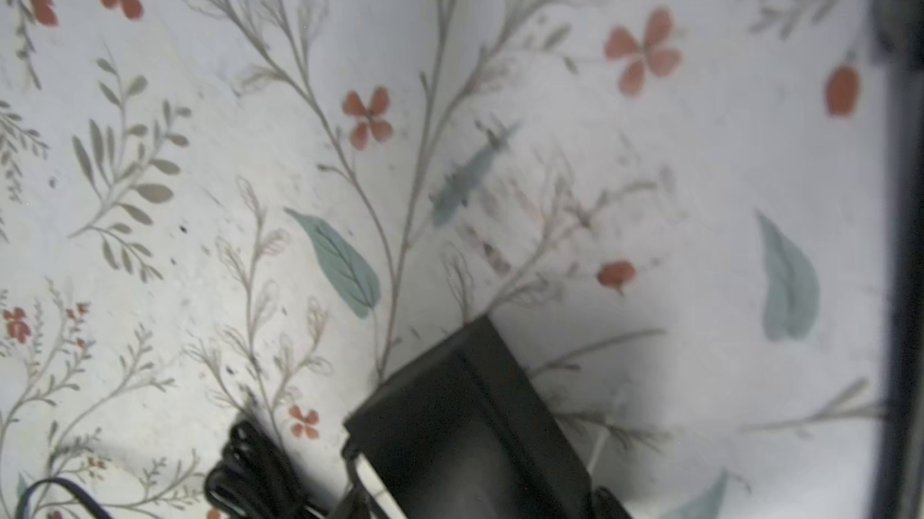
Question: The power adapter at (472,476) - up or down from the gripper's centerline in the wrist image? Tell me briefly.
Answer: Shift up.

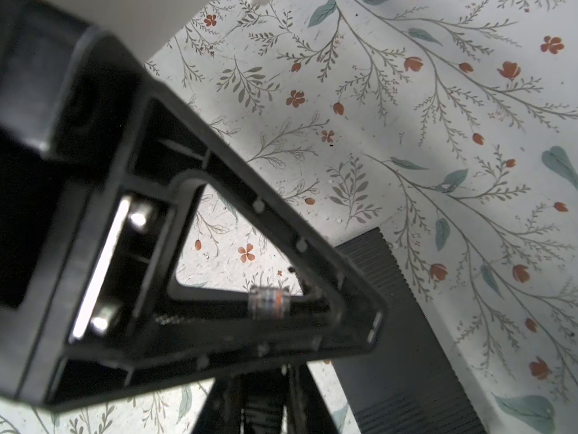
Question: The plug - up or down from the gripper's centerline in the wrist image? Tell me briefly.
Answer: Shift up.

